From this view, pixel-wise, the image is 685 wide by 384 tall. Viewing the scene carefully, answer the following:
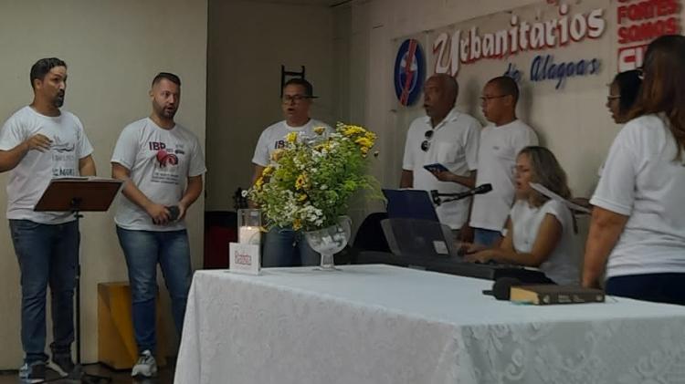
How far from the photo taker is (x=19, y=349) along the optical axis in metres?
6.25

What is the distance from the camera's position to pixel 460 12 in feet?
21.1

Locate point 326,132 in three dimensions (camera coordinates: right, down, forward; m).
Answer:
(-0.06, -0.22, 3.85)

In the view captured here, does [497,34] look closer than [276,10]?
Yes

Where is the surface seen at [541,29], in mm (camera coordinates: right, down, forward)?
(1081, -885, 5676)

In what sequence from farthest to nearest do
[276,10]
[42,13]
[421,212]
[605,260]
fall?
[276,10]
[42,13]
[421,212]
[605,260]

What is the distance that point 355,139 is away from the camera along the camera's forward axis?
3518 mm

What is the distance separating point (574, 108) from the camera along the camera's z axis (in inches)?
213

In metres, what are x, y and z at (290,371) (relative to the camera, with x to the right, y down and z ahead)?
(-0.14, 0.49, 2.86)

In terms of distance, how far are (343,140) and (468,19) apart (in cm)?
310

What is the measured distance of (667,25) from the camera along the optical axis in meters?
4.86

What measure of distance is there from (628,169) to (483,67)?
3.28m

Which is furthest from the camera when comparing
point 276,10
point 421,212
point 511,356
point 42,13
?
point 276,10

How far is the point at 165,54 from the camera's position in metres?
6.62

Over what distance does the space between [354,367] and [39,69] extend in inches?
142

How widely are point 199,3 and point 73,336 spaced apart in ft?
7.46

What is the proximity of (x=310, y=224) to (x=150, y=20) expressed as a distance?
140 inches

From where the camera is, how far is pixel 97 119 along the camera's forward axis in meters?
6.43

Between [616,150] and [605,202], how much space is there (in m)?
0.15

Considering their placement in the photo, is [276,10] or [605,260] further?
[276,10]

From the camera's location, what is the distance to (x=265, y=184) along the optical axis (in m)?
3.48

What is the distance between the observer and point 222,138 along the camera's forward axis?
791 cm

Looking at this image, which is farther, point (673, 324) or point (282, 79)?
point (282, 79)
